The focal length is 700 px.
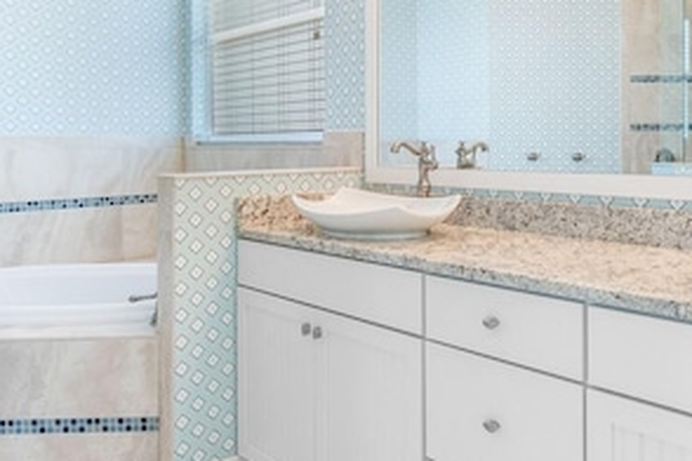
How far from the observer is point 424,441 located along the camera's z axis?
155 cm

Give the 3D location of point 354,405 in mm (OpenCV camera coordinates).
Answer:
(34, 409, 1749)

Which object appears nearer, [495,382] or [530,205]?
[495,382]

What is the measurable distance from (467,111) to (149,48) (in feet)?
6.48

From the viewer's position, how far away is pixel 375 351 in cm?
166

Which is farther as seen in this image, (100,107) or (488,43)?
(100,107)

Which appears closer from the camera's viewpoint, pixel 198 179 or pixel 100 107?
pixel 198 179

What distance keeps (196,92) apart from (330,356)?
7.01 ft

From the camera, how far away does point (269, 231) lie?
203 centimetres

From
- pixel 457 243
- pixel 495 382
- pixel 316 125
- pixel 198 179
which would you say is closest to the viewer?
pixel 495 382

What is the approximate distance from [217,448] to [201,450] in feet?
0.16

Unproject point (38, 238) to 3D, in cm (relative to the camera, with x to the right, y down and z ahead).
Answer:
(-126, 1, 324)

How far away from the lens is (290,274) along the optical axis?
1.93 m

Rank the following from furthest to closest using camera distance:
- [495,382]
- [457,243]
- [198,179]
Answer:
[198,179], [457,243], [495,382]

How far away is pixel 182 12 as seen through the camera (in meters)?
3.55

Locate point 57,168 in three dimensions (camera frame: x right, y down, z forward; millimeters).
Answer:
(-1203, -288, 3248)

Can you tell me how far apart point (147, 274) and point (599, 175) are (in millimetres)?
2056

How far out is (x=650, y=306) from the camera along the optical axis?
1.06m

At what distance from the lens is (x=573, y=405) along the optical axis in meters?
1.22

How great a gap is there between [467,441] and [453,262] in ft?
1.17

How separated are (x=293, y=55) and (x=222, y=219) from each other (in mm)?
1078

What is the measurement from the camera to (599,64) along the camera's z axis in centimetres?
167

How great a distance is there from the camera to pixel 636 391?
43.4 inches
